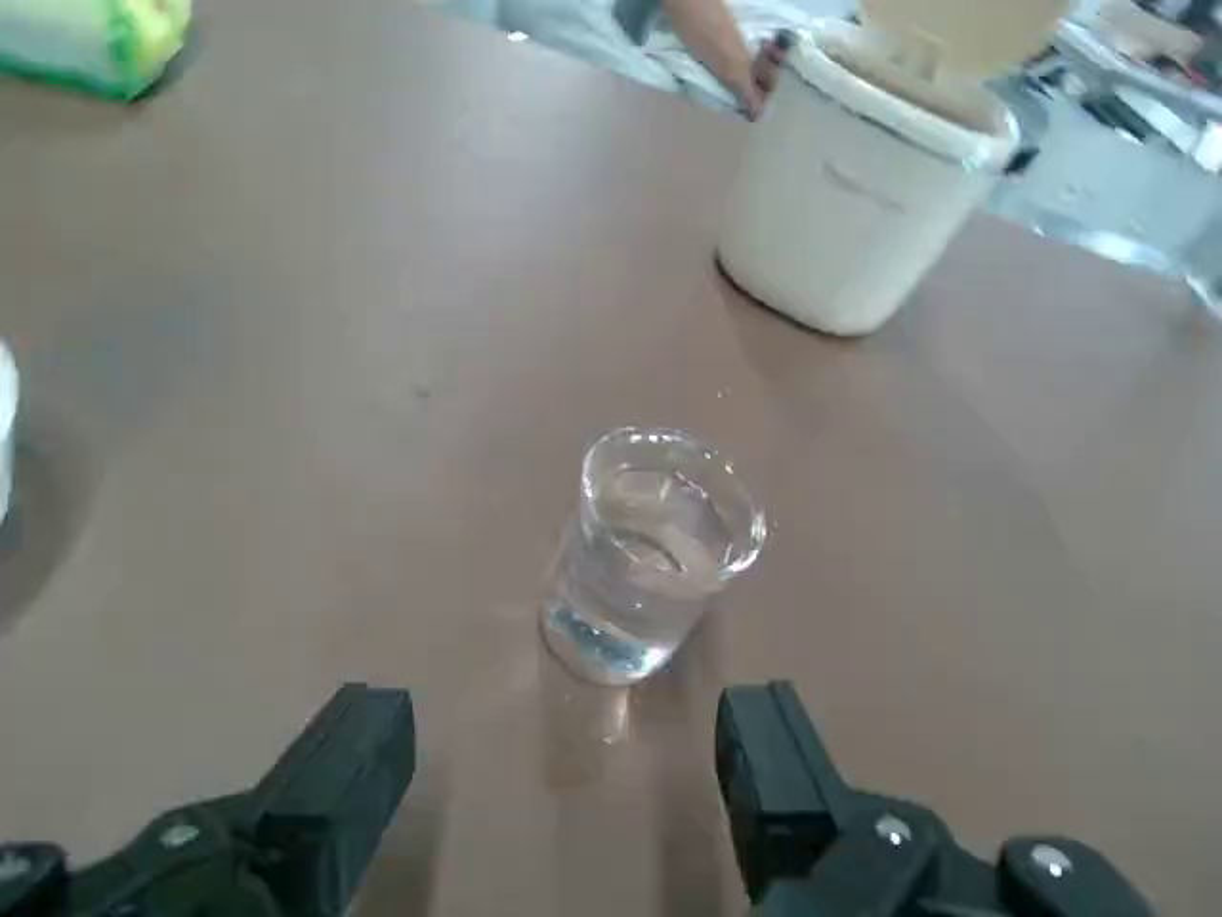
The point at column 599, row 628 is 27 millimetres above the table.
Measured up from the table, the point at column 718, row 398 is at 0 millimetres.
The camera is 223 millimetres above the table.
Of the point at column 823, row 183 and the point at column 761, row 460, the point at column 823, row 183 is higher.
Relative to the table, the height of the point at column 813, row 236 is 57 millimetres.
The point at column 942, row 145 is 127 millimetres above the table.
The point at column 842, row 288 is 35 millimetres above the table.
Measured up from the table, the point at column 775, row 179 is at 72 millimetres.
